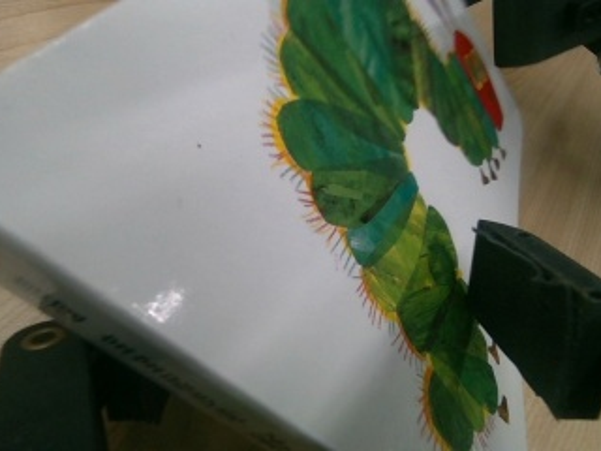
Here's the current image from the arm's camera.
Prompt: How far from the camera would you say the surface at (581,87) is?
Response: I'd say 315 mm.

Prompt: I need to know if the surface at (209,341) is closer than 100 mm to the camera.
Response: Yes

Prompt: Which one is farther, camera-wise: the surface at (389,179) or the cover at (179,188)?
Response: The surface at (389,179) is deeper.

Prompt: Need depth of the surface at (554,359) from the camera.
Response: Depth: 67 mm.

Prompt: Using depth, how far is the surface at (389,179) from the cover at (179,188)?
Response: The distance is about 49 mm.

